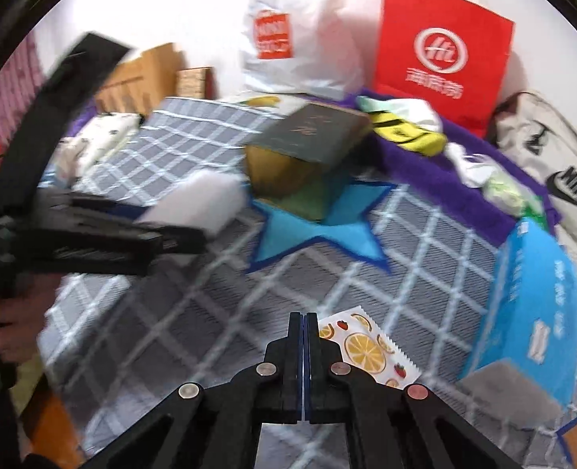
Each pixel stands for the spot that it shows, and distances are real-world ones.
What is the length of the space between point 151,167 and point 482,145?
497 millimetres

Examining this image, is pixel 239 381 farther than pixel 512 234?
No

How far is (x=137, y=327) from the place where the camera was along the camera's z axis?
0.143 metres

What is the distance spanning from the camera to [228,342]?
0.472ft

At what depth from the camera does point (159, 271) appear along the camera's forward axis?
0.174m

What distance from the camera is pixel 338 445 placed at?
100mm

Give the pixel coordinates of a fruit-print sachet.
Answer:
(367, 351)

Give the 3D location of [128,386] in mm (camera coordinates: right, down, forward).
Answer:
(-111, 98, 116)

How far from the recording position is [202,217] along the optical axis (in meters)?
0.174

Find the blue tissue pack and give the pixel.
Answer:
(533,304)

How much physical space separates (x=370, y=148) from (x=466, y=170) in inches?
5.48

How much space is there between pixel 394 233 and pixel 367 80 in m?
0.378

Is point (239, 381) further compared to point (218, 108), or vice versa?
point (218, 108)

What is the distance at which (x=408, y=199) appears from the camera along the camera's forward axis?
0.229 meters

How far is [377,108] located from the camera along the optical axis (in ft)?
1.067

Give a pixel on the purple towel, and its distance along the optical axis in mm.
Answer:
(437, 172), 209 mm

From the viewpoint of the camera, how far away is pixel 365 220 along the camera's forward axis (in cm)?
21.2

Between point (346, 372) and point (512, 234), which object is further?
point (512, 234)

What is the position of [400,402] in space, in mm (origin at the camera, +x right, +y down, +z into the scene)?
(34, 51, 56)
